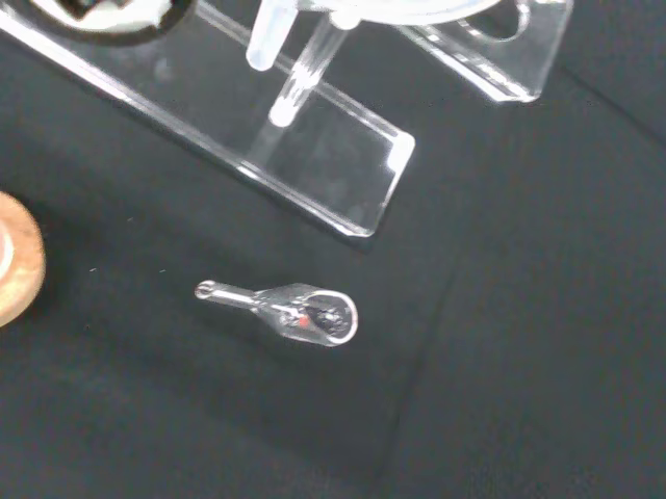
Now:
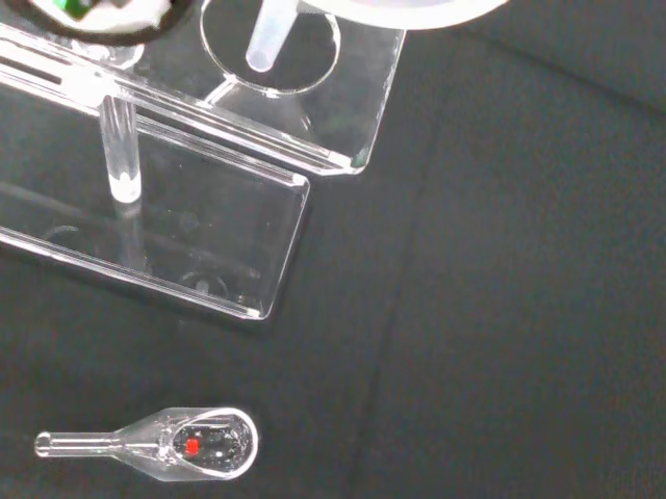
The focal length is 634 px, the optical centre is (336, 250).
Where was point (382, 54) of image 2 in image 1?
[551, 31]
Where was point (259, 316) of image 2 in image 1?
[364, 233]
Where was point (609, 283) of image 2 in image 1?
[623, 272]
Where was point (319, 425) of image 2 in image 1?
[397, 327]
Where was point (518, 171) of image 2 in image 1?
[566, 171]
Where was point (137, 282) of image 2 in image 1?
[277, 188]
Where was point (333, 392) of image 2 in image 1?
[410, 305]
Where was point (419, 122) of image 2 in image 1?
[496, 116]
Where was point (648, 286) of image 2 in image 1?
[652, 281]
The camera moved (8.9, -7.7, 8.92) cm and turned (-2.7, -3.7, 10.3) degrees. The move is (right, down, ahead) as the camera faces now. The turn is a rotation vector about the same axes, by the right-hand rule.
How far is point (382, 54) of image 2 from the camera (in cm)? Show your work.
In image 1: (551, 31)
Lens distortion: small
With the camera's turn undone = (551, 31) rotated by (2.7, 3.7, -10.3) degrees = (555, -49)
Parallax in x = 555 - 382 = 173 px
Pixels from centre = 555 - 336 = 219 px
Depth = (focal length · move right - pixels from centre · move ahead) / parallax = (634 · 8.9 - 219 · 8.92) / 173 = (5642.6 - 1953.48) / 173 = 3689.12 / 173 = 21.3 cm
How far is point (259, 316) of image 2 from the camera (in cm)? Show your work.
In image 1: (364, 233)
Lens distortion: small
With the camera's turn undone = (364, 233) rotated by (2.7, 3.7, -10.3) degrees = (399, 195)
Parallax in x = 399 - 259 = 140 px
Pixels from centre = 399 - 336 = 63 px
Depth = (focal length · move right - pixels from centre · move ahead) / parallax = (634 · 8.9 - 63 · 8.92) / 140 = (5642.6 - 561.96) / 140 = 5080.64 / 140 = 36.3 cm
